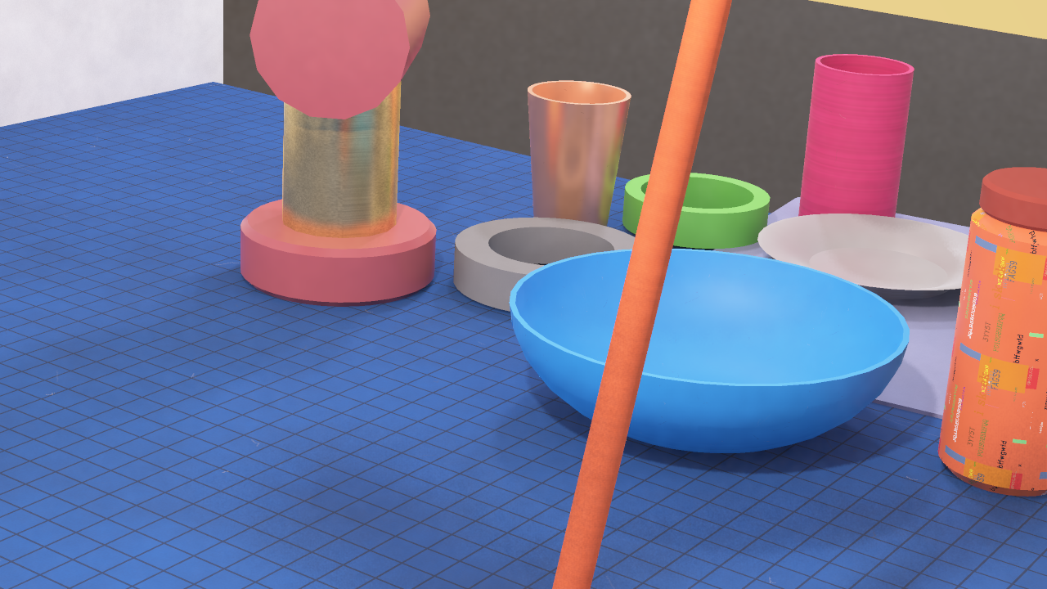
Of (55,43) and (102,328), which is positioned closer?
(102,328)

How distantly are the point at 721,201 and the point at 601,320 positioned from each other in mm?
306

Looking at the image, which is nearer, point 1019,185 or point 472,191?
point 1019,185

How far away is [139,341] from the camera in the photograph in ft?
3.22

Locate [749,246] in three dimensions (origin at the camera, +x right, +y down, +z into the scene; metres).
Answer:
(0.148, -0.031, 1.197)

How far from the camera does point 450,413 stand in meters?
0.91

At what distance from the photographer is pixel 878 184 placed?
4.026 feet

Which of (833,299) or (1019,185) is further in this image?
(833,299)

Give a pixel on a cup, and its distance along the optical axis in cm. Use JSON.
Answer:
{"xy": [575, 147], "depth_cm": 115.6}

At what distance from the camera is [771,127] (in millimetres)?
4307

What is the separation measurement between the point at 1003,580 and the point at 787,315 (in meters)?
0.24

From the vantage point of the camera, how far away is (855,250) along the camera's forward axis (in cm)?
118.8

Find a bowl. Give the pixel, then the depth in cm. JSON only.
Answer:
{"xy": [716, 342], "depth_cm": 98.7}

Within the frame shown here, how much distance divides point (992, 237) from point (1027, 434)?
0.09 metres

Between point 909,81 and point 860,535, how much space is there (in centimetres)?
48.8

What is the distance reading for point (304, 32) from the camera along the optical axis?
3.298ft

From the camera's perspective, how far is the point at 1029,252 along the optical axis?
81.5cm

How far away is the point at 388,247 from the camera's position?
104.9cm

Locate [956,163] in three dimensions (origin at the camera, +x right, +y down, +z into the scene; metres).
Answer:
(0.969, -0.294, 4.084)
